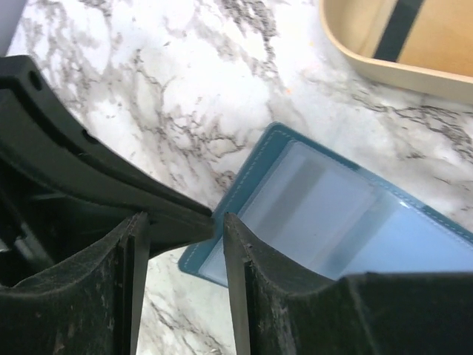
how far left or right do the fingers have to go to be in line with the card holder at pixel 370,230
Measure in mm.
right by 103mm
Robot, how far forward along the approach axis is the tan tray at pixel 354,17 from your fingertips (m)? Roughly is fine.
roughly 0.10m
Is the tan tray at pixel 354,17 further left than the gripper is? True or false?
false
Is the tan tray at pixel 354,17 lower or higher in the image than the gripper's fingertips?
higher
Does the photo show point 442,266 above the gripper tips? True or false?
false
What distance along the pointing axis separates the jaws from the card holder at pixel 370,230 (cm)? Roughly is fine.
roughly 1cm
